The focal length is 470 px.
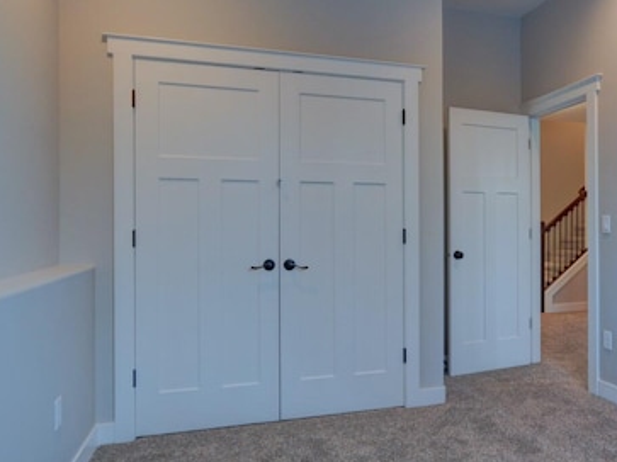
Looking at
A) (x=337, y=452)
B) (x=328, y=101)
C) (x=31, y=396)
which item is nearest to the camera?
(x=31, y=396)

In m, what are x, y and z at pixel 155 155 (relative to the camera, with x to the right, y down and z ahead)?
(-0.82, -0.43, 2.83)

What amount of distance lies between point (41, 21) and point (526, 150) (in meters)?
3.32

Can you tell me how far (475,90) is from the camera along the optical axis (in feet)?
12.4

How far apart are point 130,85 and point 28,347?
4.88 ft

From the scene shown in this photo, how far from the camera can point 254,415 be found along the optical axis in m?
2.93

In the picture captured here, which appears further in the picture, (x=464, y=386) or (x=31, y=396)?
(x=464, y=386)

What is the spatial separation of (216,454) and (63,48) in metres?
2.30

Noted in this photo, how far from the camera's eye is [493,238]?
360 cm

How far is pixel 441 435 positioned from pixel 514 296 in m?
1.56

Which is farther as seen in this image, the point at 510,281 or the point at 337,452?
the point at 510,281

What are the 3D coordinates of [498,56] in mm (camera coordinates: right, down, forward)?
(1674, -1532, 3804)

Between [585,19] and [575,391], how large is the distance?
270 cm

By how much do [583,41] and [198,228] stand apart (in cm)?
295

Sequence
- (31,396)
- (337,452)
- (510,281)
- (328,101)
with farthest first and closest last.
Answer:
(510,281)
(328,101)
(337,452)
(31,396)

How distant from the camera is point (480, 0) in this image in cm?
359

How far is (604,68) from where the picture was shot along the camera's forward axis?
9.39 feet

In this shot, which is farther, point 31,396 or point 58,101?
point 58,101

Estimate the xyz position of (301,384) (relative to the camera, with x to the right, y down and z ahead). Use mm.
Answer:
(-11, 936, 2961)

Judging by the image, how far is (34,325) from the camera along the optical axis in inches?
79.4

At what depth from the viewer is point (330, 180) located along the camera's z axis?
2952mm

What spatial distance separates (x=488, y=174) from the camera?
3584 millimetres

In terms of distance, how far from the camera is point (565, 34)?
10.6 feet
